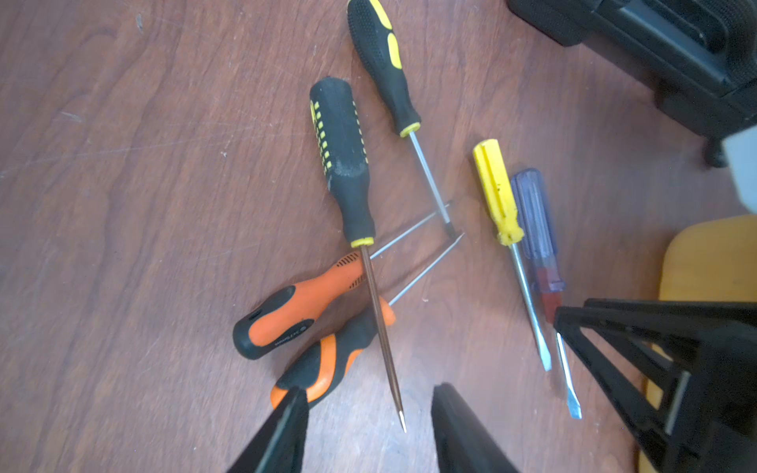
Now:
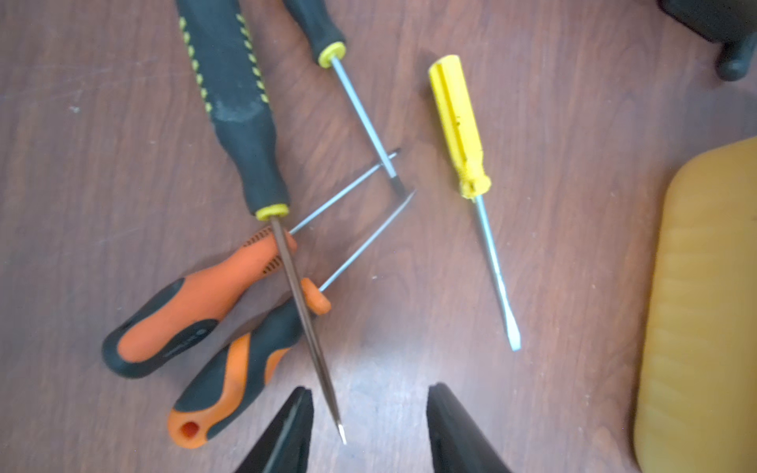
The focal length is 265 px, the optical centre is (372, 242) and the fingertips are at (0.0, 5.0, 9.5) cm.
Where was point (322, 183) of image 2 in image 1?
[392, 222]
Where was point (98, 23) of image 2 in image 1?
[247, 95]
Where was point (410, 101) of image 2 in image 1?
[461, 165]
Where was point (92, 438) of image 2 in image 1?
[200, 407]
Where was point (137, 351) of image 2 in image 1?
[262, 337]
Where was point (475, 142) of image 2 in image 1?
[511, 203]
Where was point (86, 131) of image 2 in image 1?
[229, 170]
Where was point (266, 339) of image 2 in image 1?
[348, 340]
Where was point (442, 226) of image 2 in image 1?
[481, 264]
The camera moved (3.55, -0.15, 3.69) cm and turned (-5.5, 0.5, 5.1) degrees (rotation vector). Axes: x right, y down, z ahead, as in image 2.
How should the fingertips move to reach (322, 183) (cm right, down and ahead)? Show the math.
In image 1: (392, 222)
Lens distortion: small
Corrected for the turn = (392, 222) rotated by (5.5, -0.5, -5.1) degrees = (387, 195)
Shift in x = 387 - 322 = 65 px
Pixels from centre = 387 - 372 = 15 px
Depth = (focal length * move right - pixels from centre * move ahead) / shift = (265 * 3.55 - 15 * 3.69) / 65 = (940.75 - 55.35) / 65 = 885.4 / 65 = 13.6 cm
Right of the camera: about -2.6 cm
Down from the camera: about -2.8 cm
Offset = (right, down, depth) - fingertips = (-2.6, -2.8, 13.6) - (0.0, 5.0, 9.5) = (-2.6, -7.8, 4.1) cm
Is that point where the fingertips would close? no
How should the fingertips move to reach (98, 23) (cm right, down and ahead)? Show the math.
In image 1: (247, 95)
Lens distortion: small
Corrected for the turn = (247, 95) rotated by (5.5, -0.5, -5.1) degrees = (222, 72)
Shift in x = 222 - 98 = 124 px
Pixels from centre = 222 - 372 = -150 px
Depth = (focal length * move right - pixels from centre * move ahead) / shift = (265 * 3.55 - (-150) * 3.69) / 124 = (940.75 - (-553.5)) / 124 = 1494.25 / 124 = 12.1 cm
Right of the camera: about -12.5 cm
Down from the camera: about -9.4 cm
Offset = (right, down, depth) - fingertips = (-12.5, -9.4, 12.1) - (0.0, 5.0, 9.5) = (-12.5, -14.4, 2.6) cm
Is that point where the fingertips would close? no
